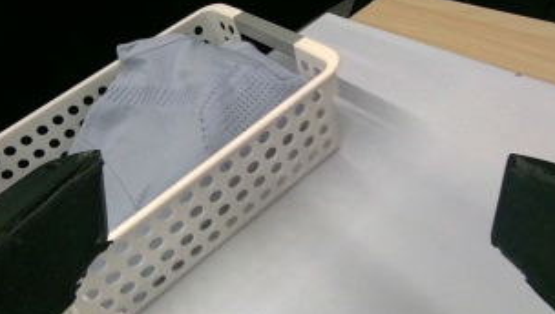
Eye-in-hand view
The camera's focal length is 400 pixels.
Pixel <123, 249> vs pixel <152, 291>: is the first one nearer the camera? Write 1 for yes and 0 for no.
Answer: 1
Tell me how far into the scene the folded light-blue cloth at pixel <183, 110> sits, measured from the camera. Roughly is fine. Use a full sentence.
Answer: Measured from the camera, the folded light-blue cloth at pixel <183, 110> is 266 millimeters away.
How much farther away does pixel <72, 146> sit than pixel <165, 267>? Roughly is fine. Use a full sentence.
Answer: The depth offset of pixel <72, 146> relative to pixel <165, 267> is 73 millimeters.
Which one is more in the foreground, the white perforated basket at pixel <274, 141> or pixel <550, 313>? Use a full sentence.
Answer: From the camera's viewpoint, the closer of the white perforated basket at pixel <274, 141> and pixel <550, 313> is pixel <550, 313>.
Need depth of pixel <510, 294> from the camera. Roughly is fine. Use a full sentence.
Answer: Pixel <510, 294> sits 199 millimeters from the camera.
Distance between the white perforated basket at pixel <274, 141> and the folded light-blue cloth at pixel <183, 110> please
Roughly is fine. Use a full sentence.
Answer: The segment joining the white perforated basket at pixel <274, 141> and the folded light-blue cloth at pixel <183, 110> has a length of 71 millimeters.
